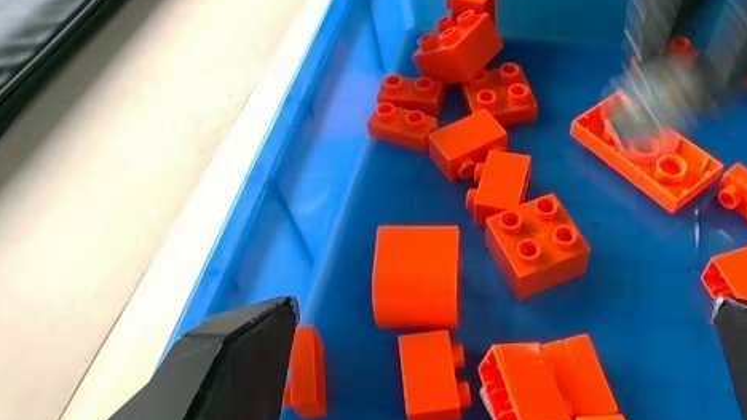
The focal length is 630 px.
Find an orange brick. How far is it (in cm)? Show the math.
Location: (535, 241)
Opposite edges: (521, 205), (554, 284)
Size in the image = √((554 − 521)² + (284 − 205)²) = 86 px
Actual size ≈ 3.2 cm
Depth = focal length × actual size ÷ size in the image = 630 × 3.2 ÷ 86 = 23.4 cm
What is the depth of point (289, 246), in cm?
21.5
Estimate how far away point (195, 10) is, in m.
0.334
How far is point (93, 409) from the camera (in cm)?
21.9
